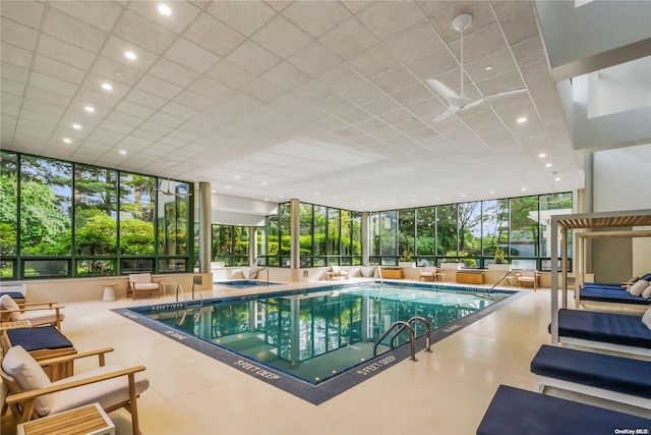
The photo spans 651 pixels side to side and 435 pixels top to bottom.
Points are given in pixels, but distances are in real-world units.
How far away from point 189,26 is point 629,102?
10.6m

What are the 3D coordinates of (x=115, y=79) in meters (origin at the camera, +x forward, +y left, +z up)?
(4.59, 2.90, 1.90)

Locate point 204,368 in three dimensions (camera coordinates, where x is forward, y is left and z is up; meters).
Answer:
(4.01, 1.45, -1.81)

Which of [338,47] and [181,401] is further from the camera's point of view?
[338,47]

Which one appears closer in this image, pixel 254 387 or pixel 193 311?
pixel 254 387

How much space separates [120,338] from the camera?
5.30 metres

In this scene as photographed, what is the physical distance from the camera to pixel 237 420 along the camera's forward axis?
110 inches

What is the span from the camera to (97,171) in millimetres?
9414

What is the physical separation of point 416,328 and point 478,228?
999 centimetres

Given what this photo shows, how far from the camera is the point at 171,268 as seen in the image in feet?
35.5

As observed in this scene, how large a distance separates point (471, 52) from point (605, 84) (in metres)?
7.83

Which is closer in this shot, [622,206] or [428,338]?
[428,338]

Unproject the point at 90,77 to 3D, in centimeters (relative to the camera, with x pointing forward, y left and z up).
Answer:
(455, 322, 191)

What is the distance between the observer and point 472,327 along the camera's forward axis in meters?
6.11

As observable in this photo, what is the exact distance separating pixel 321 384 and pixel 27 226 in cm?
880

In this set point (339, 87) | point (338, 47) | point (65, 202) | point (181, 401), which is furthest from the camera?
point (65, 202)

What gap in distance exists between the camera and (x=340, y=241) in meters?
17.3

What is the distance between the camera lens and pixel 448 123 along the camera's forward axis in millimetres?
5938

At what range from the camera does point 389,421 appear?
276 centimetres

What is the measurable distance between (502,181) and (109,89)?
10786mm

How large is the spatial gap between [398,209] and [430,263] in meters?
3.27

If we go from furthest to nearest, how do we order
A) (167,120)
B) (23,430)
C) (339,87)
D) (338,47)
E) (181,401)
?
1. (167,120)
2. (339,87)
3. (338,47)
4. (181,401)
5. (23,430)

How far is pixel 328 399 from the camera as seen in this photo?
3.13m
